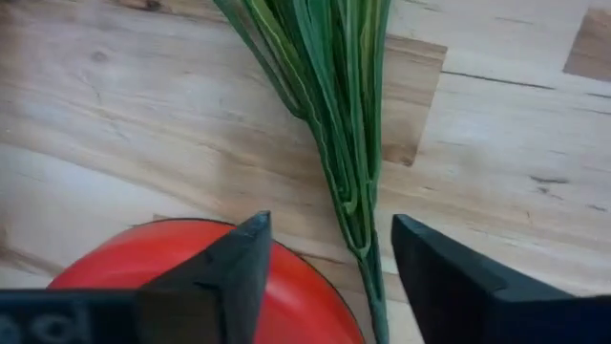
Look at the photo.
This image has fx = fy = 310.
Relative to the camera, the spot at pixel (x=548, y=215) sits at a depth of 4.9 inches.
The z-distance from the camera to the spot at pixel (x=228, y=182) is 5.0 inches.
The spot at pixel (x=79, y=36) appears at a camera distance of 4.5 inches.
